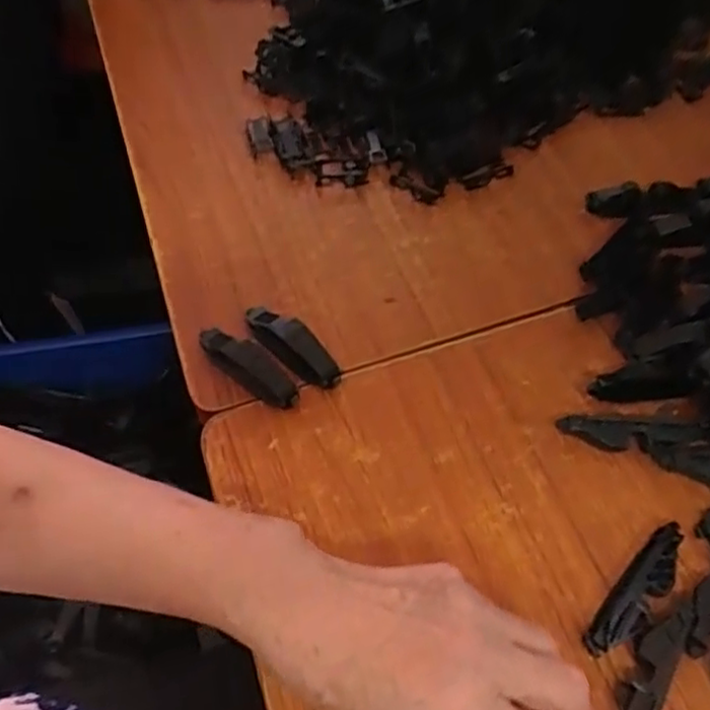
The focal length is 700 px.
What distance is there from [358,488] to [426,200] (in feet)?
0.768

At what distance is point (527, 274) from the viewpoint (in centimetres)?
47.7

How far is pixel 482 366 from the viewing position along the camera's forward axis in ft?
1.438

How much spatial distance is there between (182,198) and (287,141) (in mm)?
94

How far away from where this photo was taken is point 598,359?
438mm

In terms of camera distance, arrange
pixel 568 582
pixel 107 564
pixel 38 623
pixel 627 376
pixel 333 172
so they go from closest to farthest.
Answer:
pixel 107 564 < pixel 568 582 < pixel 627 376 < pixel 333 172 < pixel 38 623

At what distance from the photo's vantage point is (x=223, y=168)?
58.0cm

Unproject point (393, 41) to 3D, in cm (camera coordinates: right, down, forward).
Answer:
(3.1, -25.2, 56.3)

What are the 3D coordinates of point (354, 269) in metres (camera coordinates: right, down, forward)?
(0.000, -0.059, 0.482)

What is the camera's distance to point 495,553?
0.375 metres

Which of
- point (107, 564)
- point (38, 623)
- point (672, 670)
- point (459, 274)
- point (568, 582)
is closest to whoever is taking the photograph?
point (107, 564)

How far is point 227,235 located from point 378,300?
12.8 centimetres

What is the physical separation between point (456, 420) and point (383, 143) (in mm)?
239

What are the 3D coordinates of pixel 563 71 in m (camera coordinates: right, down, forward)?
(0.167, -0.227, 0.560)

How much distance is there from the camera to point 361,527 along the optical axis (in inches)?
15.08

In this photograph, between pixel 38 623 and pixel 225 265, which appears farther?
pixel 38 623

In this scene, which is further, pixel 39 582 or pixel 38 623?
pixel 38 623

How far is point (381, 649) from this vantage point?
278 millimetres

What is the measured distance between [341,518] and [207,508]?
99 millimetres

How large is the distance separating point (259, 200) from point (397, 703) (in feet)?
1.216

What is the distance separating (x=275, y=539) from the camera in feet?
1.000

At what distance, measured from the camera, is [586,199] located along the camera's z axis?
50.7 centimetres

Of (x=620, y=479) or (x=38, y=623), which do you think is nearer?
(x=620, y=479)
